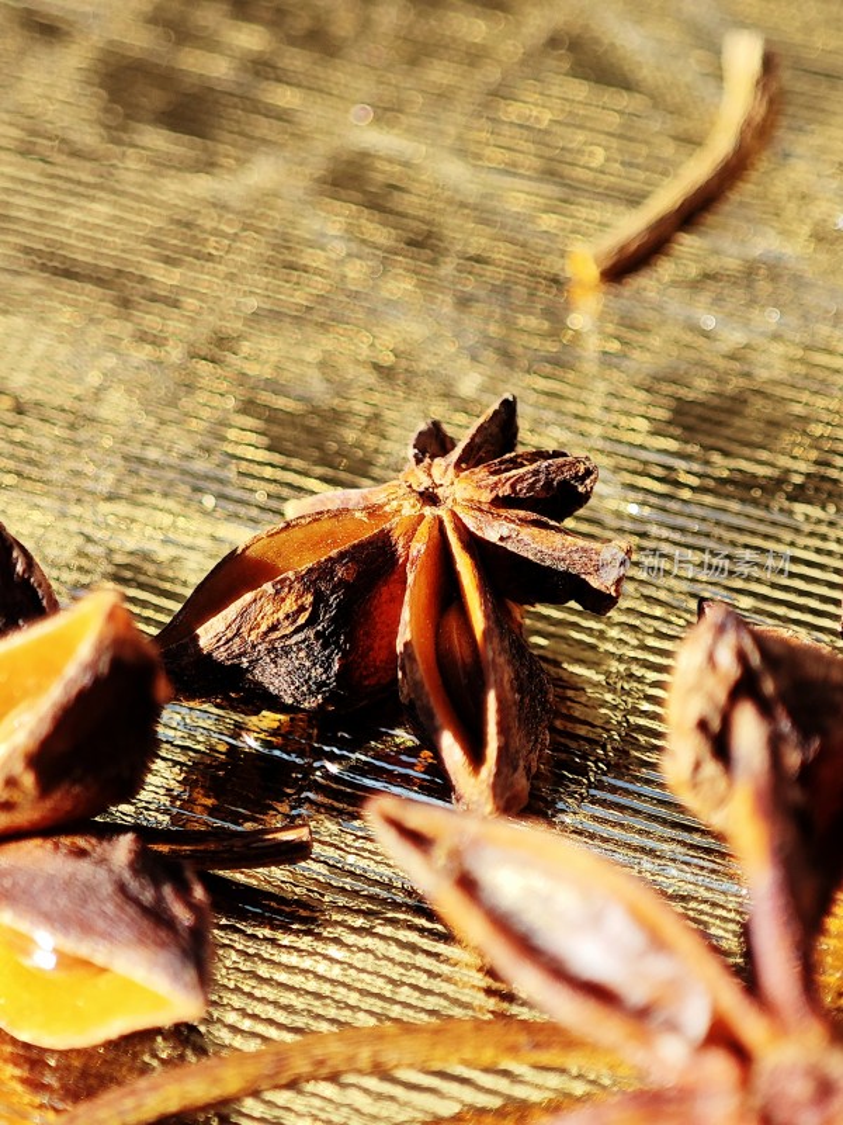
- Work out how far the star anise near (416, 599) is from the camera's viewpoint. (Unit: cm) No need to be exact. Digits only.
= 11
- So how far away from us is the spot at (231, 41) in this picture in cm? No need to be exact. Digits only.
= 16
- What's the camera depth reading for the spot at (190, 438) in cm? No need to be exact. Digits only.
= 13
- Quick one: depth of the spot at (429, 537) in cm? No need to be exact. Digits only.
= 11
- From where this photo was taken, how far away is the spot at (7, 11) in cm? No need to be exact. Digits only.
= 16
